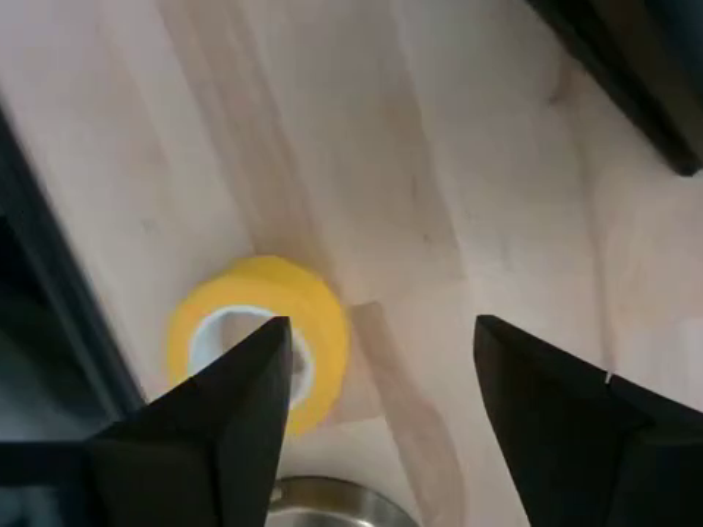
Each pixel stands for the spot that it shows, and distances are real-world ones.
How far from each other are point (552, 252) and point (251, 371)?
11.4cm

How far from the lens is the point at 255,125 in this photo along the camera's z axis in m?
0.153

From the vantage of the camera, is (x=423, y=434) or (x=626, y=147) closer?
(x=626, y=147)

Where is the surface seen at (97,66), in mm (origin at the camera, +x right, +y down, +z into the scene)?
(-84, -65, 155)

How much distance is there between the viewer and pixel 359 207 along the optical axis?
0.521 ft

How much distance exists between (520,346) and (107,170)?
0.485 ft

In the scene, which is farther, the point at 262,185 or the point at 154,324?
the point at 154,324

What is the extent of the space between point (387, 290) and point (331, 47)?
8.0 centimetres

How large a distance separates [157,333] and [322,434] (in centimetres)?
7.7

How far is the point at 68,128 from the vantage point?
162 mm

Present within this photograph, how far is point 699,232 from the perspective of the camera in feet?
0.479

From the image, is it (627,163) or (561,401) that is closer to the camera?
(561,401)

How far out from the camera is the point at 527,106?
0.142 metres

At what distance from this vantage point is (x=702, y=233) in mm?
146

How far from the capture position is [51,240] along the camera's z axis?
0.175 meters

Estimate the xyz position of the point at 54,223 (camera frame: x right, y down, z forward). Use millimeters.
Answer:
(-110, -15, 175)

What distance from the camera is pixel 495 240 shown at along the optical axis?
156mm
